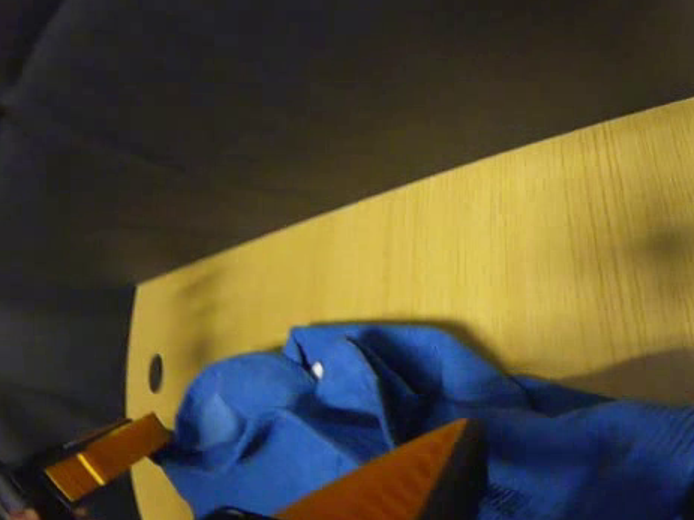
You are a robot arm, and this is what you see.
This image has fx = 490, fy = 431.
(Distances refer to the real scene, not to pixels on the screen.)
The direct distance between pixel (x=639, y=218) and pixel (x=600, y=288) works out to 4.5 cm.
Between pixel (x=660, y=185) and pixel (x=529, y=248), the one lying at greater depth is pixel (x=529, y=248).
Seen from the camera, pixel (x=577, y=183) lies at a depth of 23.1 cm.
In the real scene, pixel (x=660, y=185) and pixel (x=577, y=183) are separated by 4.7 cm, point to point.
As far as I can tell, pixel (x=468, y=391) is 22.3 cm from the camera.
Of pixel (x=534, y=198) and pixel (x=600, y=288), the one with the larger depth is pixel (x=534, y=198).
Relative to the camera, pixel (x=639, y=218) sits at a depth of 19.9 cm.
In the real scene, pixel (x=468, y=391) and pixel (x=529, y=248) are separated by 9.2 cm, point to point.
